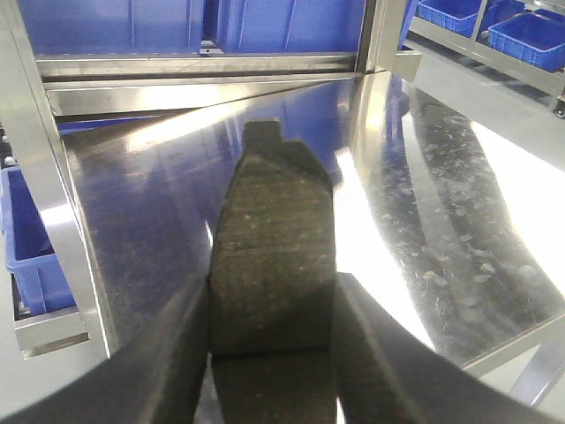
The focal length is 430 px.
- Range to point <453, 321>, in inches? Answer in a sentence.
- The camera is separated from point <453, 321> by 15.9 in.
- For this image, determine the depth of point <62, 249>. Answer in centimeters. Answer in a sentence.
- The camera sees point <62, 249> at a depth of 52.9 cm.
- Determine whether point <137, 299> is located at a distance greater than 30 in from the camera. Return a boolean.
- False
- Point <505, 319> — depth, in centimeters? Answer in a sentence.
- The depth of point <505, 319> is 41.0 cm.
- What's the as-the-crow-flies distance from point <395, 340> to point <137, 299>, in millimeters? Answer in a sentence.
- The distance separating point <395, 340> and point <137, 299> is roughly 369 mm.
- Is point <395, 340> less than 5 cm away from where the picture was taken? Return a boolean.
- False
